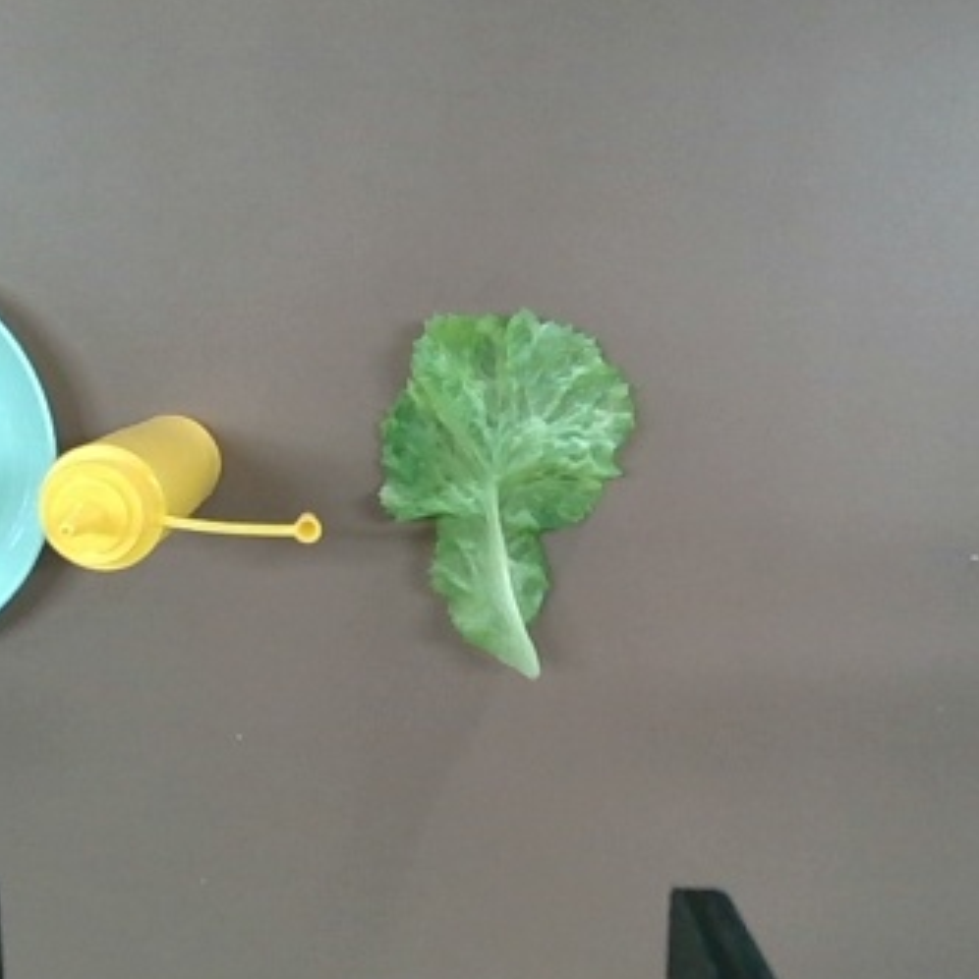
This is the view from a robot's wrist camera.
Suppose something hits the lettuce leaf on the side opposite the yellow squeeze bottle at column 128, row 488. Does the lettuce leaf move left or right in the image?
left
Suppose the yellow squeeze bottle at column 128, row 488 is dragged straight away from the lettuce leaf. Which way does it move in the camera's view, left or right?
left
